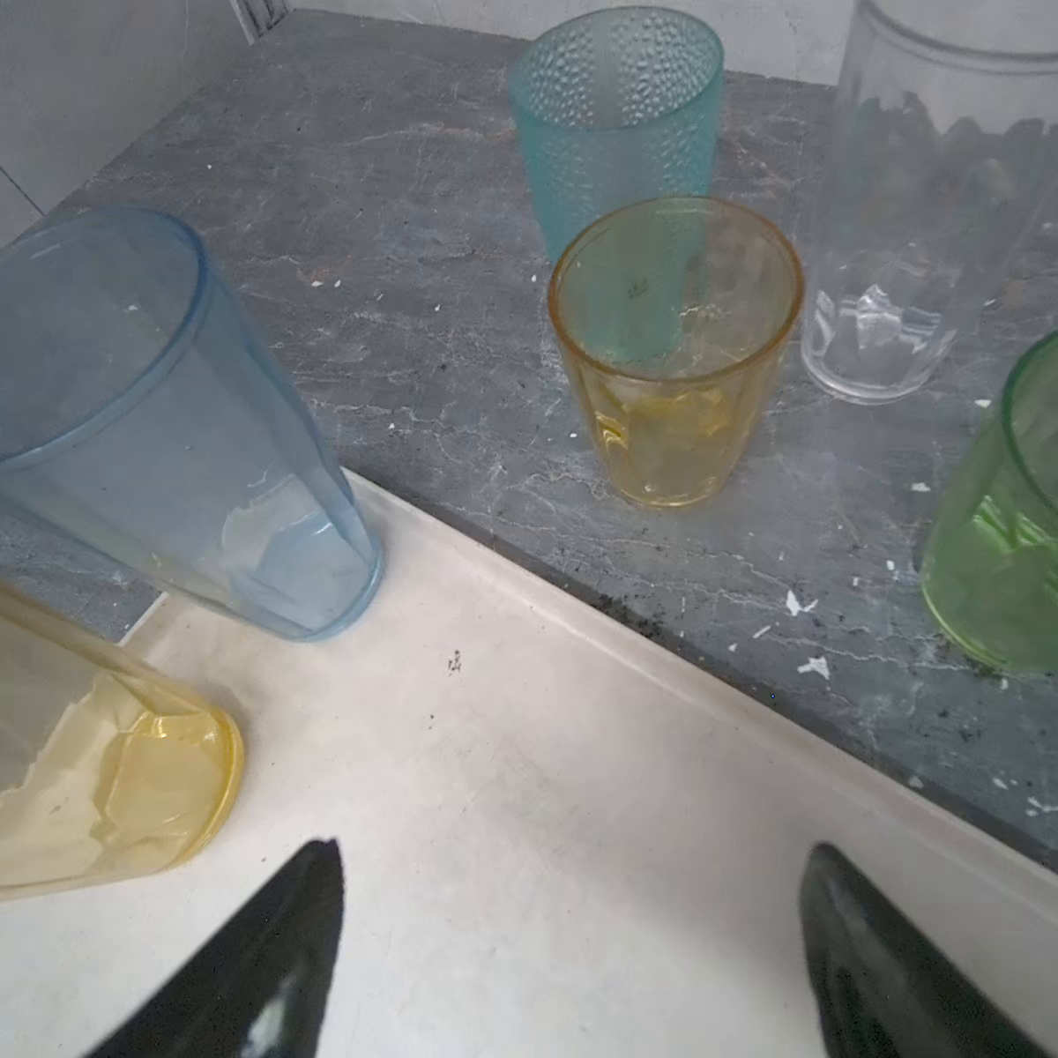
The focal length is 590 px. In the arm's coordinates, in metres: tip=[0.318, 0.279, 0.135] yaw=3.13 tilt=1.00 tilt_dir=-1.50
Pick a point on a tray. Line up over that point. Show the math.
Tray: at (574, 809)
Where the gripper would land: (608, 884)
Offset right in the picture ≈ -0.012 m
Offset up in the picture ≈ 0.022 m
Picture right, in the arm's axes = (cos(yaw), sin(yaw)) = (cos(3.13), sin(3.13)) = (-1.000, 0.012)
Picture up, in the arm's axes = (-sin(yaw), cos(yaw)) = (-0.012, -1.000)
Move = offset right × picture right + offset up × picture up = -0.012 × (-1.000, 0.012) + 0.022 × (-0.012, -1.000) = (0.012, -0.022) m
Target = tip + move = (0.318, 0.279) + (0.012, -0.022) = (0.330, 0.257) m
Distance to move = √(0.012² + (-0.022)²) = 0.025 m
Lined up already (within 0.02 m)? 0.025 ≥ 0.02, so no
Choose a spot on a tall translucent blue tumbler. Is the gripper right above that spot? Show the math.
Tall translucent blue tumbler: at (122, 406)
Where the gripper would land: (608, 884)
Offset right in the picture ≈ -0.095 m
Offset up in the picture ≈ 0.085 m
Picture right, in the arm's axes = (cos(yaw), sin(yaw)) = (cos(3.13), sin(3.13)) = (-1.000, 0.012)
Picture up, in the arm's axes = (-sin(yaw), cos(yaw)) = (-0.012, -1.000)
Move = offset right × picture right + offset up × picture up = -0.095 × (-1.000, 0.012) + 0.085 × (-0.012, -1.000) = (0.094, -0.086) m
Target = tip + move = (0.318, 0.279) + (0.094, -0.086) = (0.412, 0.193) m
Distance to move = √(0.094² + (-0.086)²) = 0.127 m
Lined up (within 0.02 m)? 0.127 ≥ 0.02, so no
